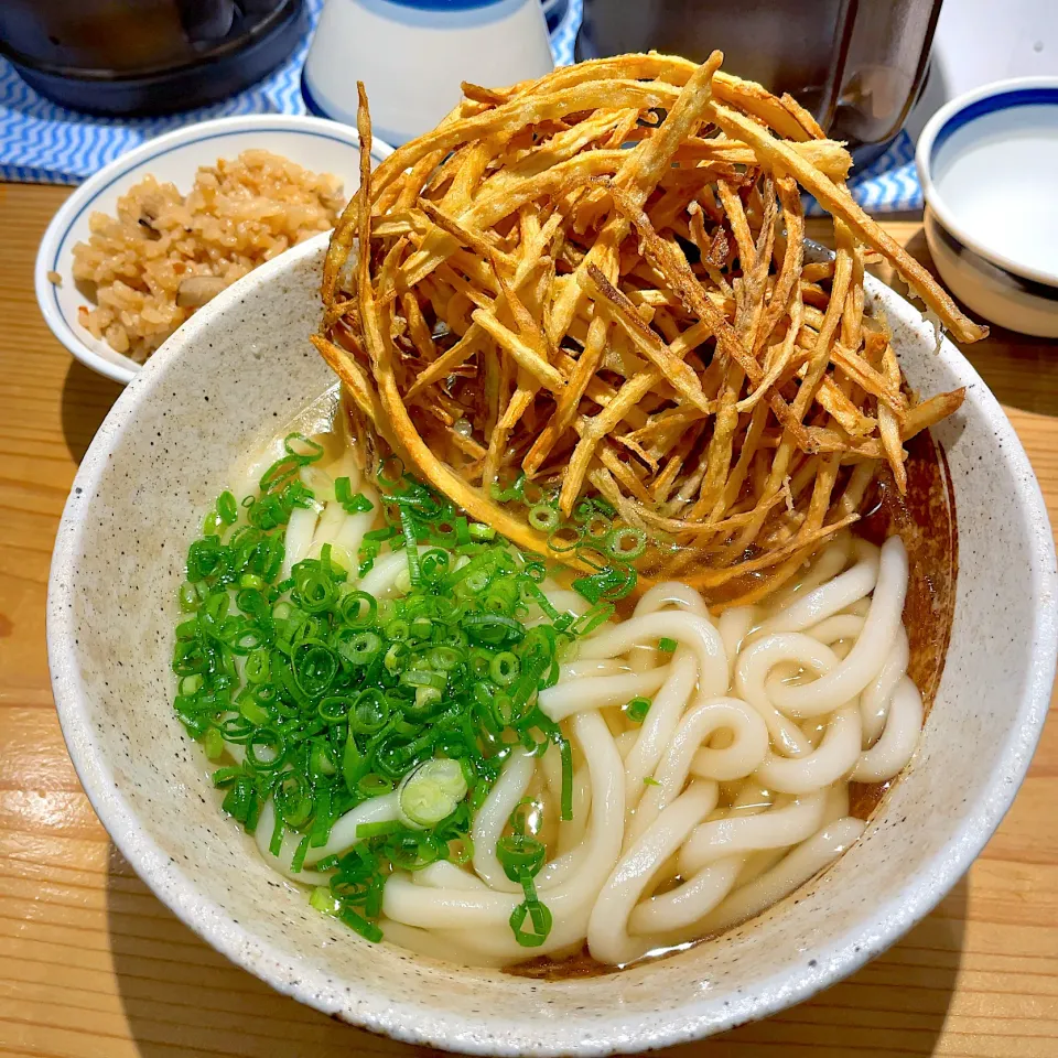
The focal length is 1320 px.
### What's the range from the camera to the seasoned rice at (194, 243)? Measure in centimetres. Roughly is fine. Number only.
33

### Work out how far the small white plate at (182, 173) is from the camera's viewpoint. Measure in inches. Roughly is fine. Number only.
14

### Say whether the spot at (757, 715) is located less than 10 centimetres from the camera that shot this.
No.

